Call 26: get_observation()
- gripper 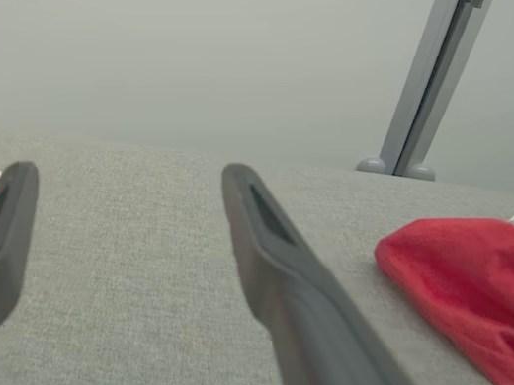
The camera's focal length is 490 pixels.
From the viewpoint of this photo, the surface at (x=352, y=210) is three hundred eighty-four millimetres away.
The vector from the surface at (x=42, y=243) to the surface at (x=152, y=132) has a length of four hundred forty-eight millimetres.
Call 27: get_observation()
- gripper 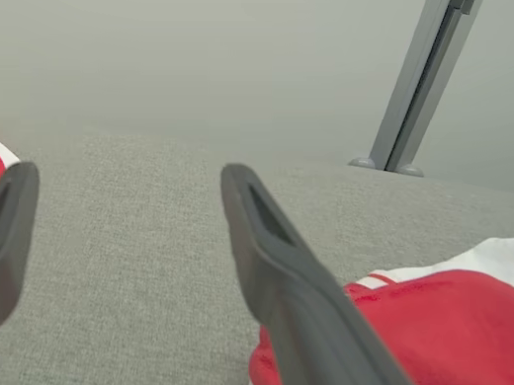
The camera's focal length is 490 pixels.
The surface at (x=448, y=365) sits one hundred ninety-three millimetres from the camera.
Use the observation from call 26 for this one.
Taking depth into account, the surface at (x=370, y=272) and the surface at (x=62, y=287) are one hundred eighty-one millimetres apart.
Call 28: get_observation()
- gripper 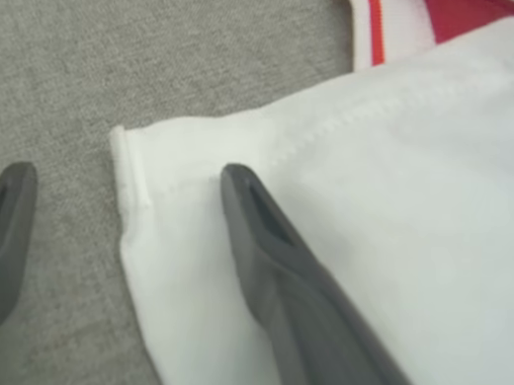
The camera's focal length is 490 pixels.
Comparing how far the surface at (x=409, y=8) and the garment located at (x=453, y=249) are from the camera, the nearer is the garment located at (x=453, y=249).
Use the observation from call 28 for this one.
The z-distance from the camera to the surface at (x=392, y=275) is ninety-three millimetres.
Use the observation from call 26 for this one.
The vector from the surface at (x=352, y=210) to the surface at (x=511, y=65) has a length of four hundred forty-two millimetres.
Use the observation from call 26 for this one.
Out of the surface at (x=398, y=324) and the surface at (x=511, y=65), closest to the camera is the surface at (x=398, y=324).
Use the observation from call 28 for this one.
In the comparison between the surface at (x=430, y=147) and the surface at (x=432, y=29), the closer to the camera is the surface at (x=430, y=147).
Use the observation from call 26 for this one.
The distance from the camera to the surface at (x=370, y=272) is three hundred seventeen millimetres.
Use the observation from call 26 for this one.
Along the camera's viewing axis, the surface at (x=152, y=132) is seven hundred eight millimetres out.
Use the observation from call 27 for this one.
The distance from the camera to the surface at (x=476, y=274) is two hundred thirty-five millimetres.
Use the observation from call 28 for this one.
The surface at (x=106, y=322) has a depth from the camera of ninety-one millimetres.
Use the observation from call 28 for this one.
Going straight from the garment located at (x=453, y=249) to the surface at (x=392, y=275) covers thirteen millimetres.
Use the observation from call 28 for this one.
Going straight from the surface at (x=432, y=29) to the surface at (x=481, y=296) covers seventy-two millimetres.
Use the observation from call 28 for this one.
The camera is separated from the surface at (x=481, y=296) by ninety-three millimetres.
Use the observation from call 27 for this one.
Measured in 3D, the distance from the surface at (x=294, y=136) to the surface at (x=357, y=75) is one hundred twenty-two millimetres.
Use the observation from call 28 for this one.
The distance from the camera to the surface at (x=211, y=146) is one hundred thirteen millimetres.
